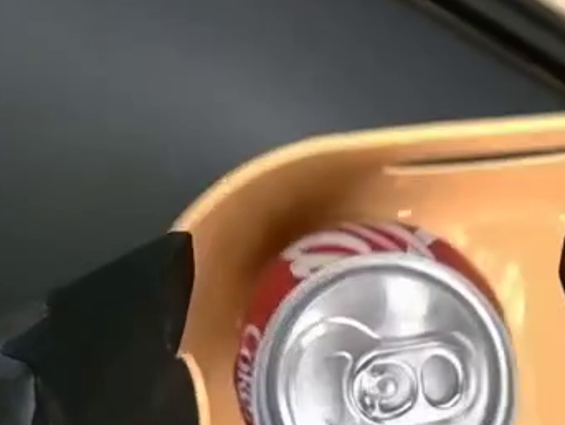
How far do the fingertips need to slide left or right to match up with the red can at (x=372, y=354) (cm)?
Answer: Left by 0.1 cm
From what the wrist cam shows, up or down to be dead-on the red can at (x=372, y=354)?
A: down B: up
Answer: A
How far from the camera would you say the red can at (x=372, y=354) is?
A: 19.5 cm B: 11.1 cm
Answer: B
